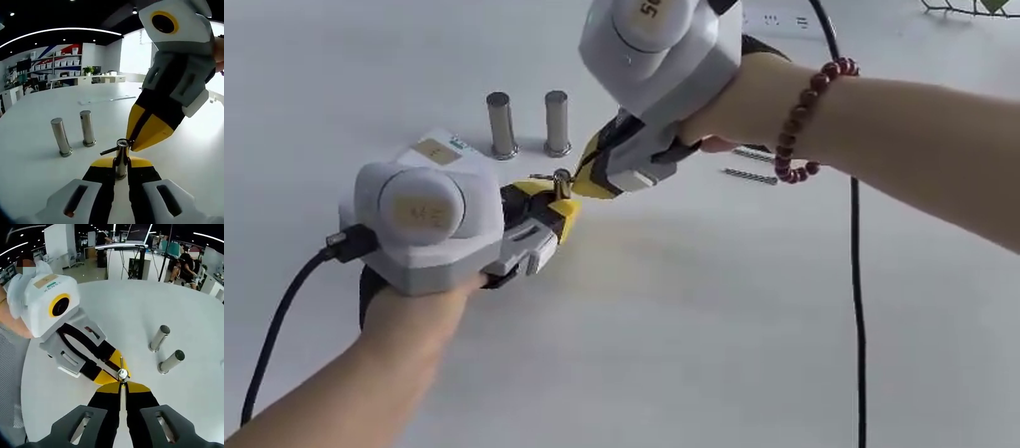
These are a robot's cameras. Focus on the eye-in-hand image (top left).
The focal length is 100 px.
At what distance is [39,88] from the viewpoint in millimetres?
3407

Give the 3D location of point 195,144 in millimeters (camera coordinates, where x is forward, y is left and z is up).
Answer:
(163, -199, -78)

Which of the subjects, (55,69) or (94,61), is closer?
(55,69)

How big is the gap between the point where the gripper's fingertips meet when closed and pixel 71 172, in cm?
7.9

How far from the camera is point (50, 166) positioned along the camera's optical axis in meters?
0.118

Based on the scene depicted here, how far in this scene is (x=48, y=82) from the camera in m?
3.575

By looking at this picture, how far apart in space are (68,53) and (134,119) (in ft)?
19.202

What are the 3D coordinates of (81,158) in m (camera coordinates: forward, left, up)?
(0.147, 0.052, -0.076)

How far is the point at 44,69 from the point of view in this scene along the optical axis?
3.854 meters

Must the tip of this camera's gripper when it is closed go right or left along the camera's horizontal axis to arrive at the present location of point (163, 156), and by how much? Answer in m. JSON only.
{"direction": "right", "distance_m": 0.080}

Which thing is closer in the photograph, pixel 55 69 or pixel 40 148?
pixel 40 148

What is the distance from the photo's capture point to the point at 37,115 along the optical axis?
28.2cm

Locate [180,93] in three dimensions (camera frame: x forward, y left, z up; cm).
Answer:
(7.3, -6.2, 1.7)

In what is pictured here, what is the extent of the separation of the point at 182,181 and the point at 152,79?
0.156m

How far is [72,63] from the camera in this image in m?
4.511

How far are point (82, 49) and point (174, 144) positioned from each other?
5.865 m

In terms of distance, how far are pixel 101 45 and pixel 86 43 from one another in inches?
34.80

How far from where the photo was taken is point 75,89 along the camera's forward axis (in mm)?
716

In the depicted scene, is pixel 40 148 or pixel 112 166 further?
pixel 40 148

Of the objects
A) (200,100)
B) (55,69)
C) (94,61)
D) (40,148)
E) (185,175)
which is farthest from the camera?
(94,61)

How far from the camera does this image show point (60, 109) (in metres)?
0.338

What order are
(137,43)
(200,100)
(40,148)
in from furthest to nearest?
1. (137,43)
2. (40,148)
3. (200,100)

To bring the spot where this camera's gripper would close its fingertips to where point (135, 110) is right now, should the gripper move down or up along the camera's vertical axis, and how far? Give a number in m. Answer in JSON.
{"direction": "up", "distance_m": 0.063}

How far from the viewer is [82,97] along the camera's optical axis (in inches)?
19.02

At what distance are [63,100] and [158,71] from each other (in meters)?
0.459

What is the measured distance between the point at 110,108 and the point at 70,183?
0.319m

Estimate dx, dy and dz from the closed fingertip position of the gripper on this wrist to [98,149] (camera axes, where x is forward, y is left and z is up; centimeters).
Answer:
(5.6, 3.7, -0.7)
